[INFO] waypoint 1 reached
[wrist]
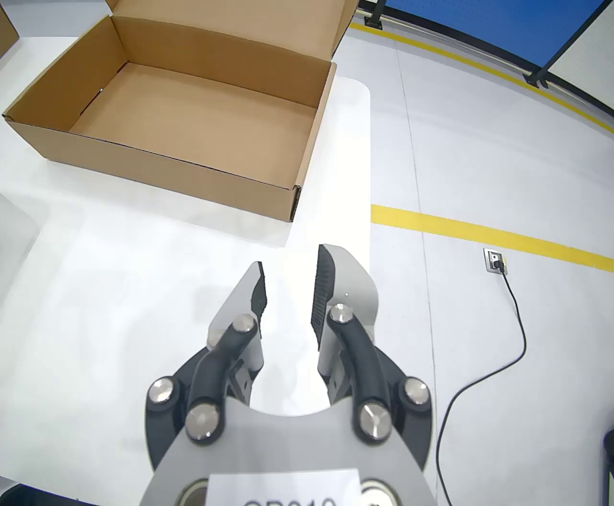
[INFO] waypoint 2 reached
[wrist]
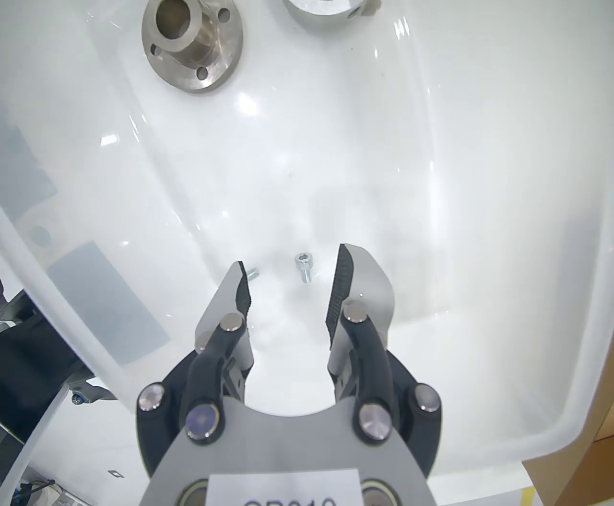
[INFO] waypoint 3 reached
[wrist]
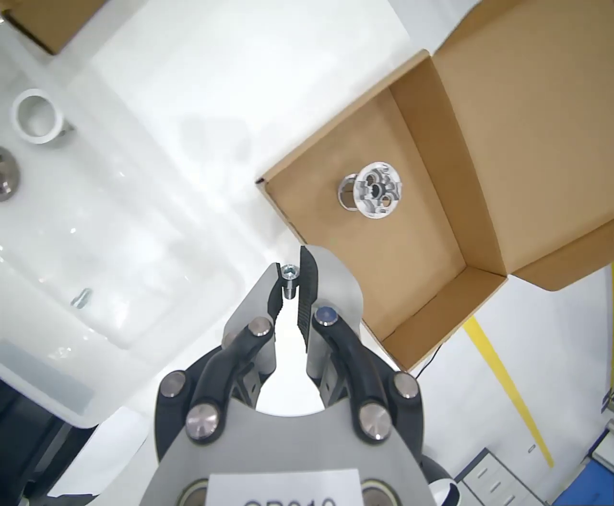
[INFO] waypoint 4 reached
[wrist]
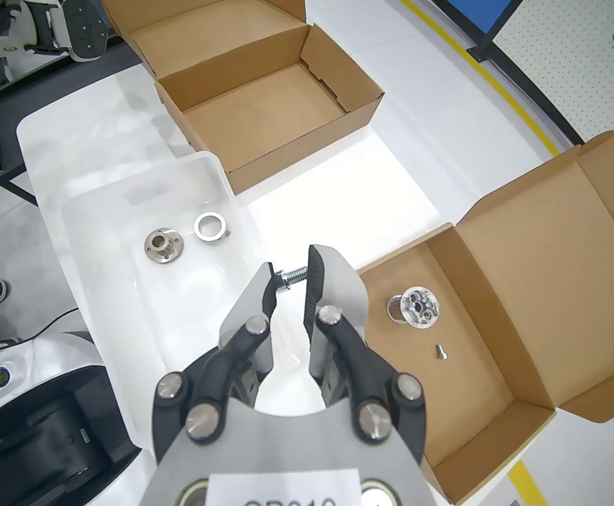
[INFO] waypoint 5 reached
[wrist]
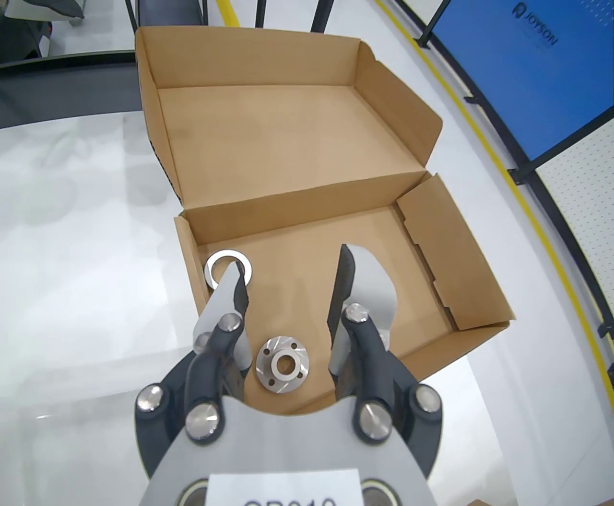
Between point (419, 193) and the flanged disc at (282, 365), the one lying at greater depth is point (419, 193).
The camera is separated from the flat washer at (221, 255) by 259 mm.
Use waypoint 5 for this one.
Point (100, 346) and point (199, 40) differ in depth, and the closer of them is point (100, 346).
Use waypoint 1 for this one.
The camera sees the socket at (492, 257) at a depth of 1033 mm.
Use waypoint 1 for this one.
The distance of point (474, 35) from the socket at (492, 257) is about 1776 mm.
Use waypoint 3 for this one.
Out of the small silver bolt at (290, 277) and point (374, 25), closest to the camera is the small silver bolt at (290, 277).
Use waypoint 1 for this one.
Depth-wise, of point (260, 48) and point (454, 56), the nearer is point (260, 48).
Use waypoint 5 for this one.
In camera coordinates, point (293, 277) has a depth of 282 mm.
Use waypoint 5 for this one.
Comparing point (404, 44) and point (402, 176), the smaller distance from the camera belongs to point (402, 176).
